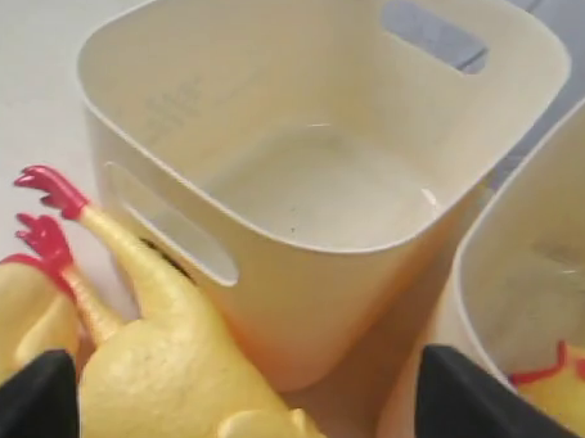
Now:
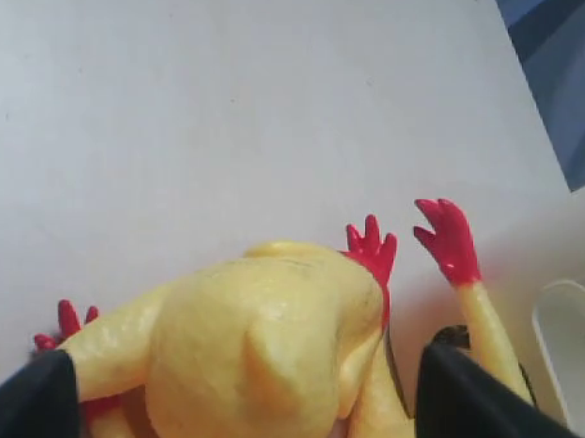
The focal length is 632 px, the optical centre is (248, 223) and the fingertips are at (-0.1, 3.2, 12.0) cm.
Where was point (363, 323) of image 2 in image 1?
[19, 305]
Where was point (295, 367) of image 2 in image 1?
out of view
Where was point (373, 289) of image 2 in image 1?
[17, 276]
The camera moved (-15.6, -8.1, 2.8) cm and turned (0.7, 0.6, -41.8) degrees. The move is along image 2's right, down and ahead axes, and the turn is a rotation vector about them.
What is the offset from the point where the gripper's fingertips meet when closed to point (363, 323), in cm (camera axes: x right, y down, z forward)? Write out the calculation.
Same point in image 1: (19, 305)
Lens distortion: small
With the camera's turn undone = (19, 305) rotated by (-0.7, -0.6, 41.8) degrees = (13, 136)
Disparity in x = 13 - 363 = -350 px
Pixels from centre = 13 - 248 = -235 px
Depth = (focal length · move right - pixels from centre · move ahead) / disparity = (632 · (-15.6) - (-235) · 2.8) / (-350) = (-9859.2 - (-658)) / (-350) = -9201.2 / (-350) = 26.3 cm
Right of the camera = (x - centre x) · depth / focal length = (363 - 248) · 26.3 / 632 = 4.8 cm
Down from the camera = (y - centre y) · depth / focal length = (323 - 223) · 26.3 / 632 = 4.2 cm
Offset = (right, down, depth) - fingertips = (4.8, 4.2, 26.3) - (-0.1, 3.2, 12.0) = (4.9, 1.0, 14.3) cm
Would closing now pinch that exact spot? no
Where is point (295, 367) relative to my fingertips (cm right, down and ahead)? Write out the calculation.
Same point in image 1: out of view, so can't triangulate
Estimated depth ≈ 19.4 cm
Right of the camera = (x - centre x) · depth / focal length = (295 - 248) · 19.4 / 632 = 1.4 cm
Down from the camera = (y - centre y) · depth / focal length = (367 - 223) · 19.4 / 632 = 4.4 cm
Offset = (right, down, depth) - fingertips = (1.4, 4.4, 19.4) - (-0.1, 3.2, 12.0) = (1.5, 1.2, 7.4) cm
Would closing now pinch that exact spot? no
